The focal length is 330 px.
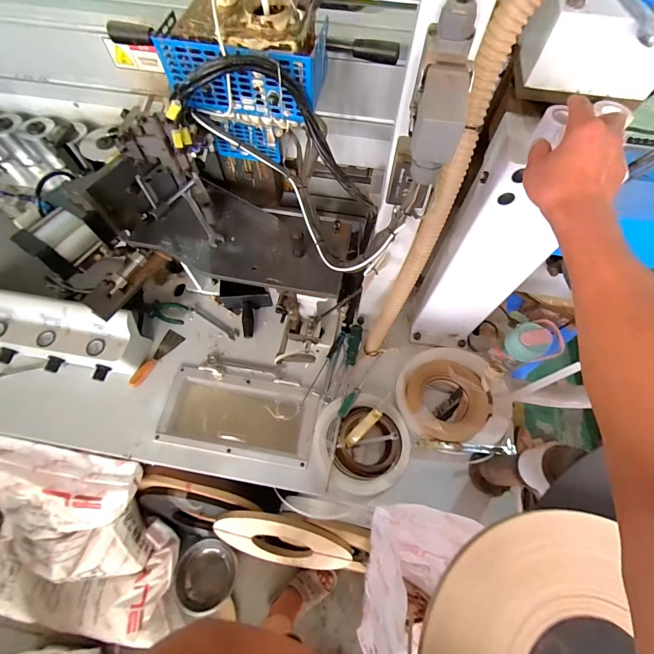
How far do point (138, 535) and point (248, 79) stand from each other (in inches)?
48.81

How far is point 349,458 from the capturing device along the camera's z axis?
0.776m

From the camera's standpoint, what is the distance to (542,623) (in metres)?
0.405

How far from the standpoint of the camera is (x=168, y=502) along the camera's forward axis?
38.89 inches

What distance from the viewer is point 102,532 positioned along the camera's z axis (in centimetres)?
93.2

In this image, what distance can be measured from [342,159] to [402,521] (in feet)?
2.638

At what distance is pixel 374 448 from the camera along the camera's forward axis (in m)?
0.804

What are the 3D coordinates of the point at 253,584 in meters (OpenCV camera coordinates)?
(-0.254, 0.890, 1.148)

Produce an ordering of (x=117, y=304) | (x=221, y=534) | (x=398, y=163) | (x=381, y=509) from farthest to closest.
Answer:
(x=221, y=534) > (x=381, y=509) > (x=117, y=304) > (x=398, y=163)

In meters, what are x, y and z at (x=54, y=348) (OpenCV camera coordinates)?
(-0.671, 0.054, 0.820)

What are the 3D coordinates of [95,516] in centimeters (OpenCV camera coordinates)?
(-59.9, 48.9, 85.8)

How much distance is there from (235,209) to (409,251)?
36.2 cm

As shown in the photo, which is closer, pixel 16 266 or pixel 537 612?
pixel 537 612

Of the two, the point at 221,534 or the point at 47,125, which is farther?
the point at 221,534

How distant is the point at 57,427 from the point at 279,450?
57.8 centimetres

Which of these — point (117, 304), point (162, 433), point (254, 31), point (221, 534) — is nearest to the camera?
point (254, 31)

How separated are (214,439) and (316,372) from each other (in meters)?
0.297

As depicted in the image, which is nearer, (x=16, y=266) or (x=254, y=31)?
(x=254, y=31)

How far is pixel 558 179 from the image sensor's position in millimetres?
311

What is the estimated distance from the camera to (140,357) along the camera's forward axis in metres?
0.876

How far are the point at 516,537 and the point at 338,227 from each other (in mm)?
578

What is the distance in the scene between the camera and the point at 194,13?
1.364 feet

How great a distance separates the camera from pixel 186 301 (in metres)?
0.962
